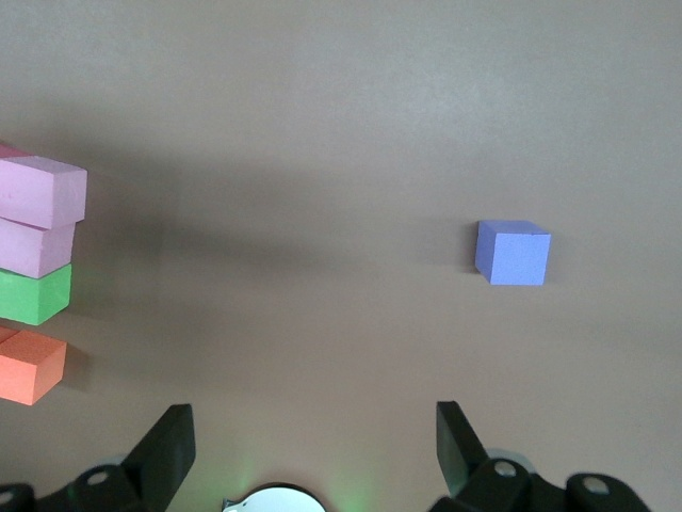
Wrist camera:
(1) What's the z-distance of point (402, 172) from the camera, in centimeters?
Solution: About 48.1 cm.
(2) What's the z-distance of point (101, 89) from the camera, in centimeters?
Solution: About 46.2 cm.
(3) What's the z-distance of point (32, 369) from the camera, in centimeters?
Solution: About 50.5 cm.
